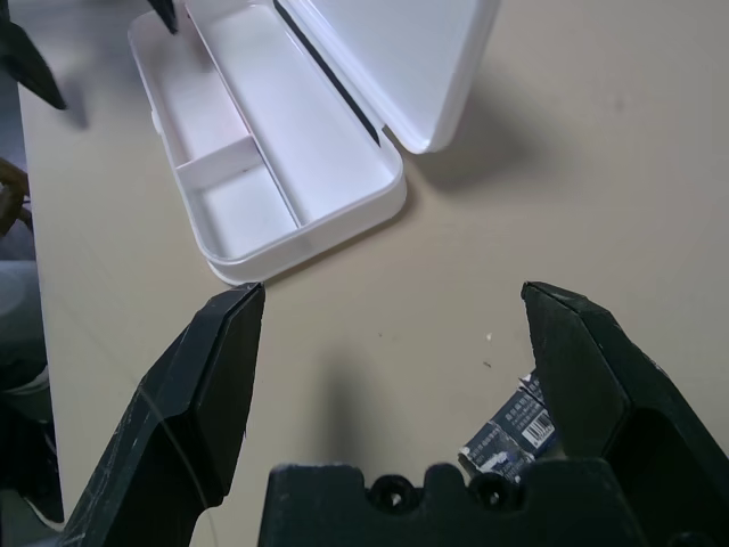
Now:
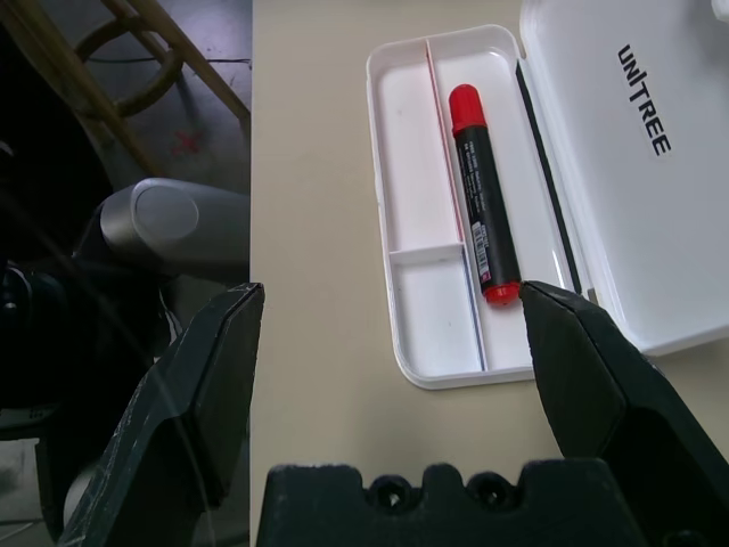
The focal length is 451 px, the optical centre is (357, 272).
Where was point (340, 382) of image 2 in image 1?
[151, 315]
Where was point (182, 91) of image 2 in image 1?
hidden
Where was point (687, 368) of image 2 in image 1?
[502, 173]
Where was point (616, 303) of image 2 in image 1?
[406, 123]
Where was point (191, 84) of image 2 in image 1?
hidden
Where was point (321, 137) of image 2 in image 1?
[100, 112]
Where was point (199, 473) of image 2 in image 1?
on the gripper
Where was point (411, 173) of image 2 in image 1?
[196, 109]
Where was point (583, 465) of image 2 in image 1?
on the gripper
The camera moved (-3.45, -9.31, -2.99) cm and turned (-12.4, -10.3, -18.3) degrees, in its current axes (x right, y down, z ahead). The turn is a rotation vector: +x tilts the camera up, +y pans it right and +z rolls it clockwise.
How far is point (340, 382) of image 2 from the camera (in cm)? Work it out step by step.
In image 1: (151, 315)
Lens distortion: small
Corrected for the turn = (151, 315) rotated by (12.4, 10.3, 18.3) degrees = (251, 167)
Shift in y = 167 - 382 = -215 px
Pixels from centre = 167 - 272 = -105 px
Depth = (focal length * move down - pixels from centre * move ahead) / shift = (451 * (-9.31) - (-105) * (-2.99)) / (-215) = (-4198.81 - 313.95) / (-215) = -4512.76 / (-215) = 21.0 cm
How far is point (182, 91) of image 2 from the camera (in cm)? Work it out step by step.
In image 1: hidden, so can't triangulate
Estimated depth: about 133.9 cm
